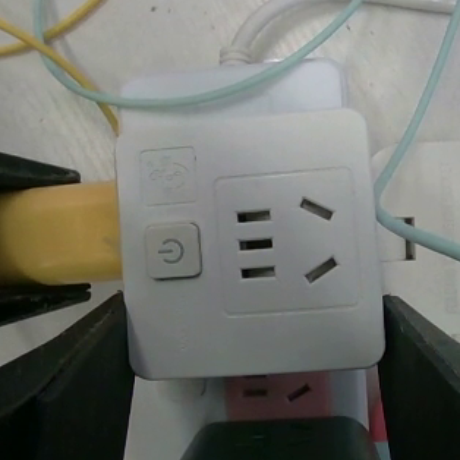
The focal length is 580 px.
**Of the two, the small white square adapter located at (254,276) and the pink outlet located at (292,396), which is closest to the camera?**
The small white square adapter

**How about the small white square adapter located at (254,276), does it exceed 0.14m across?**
No

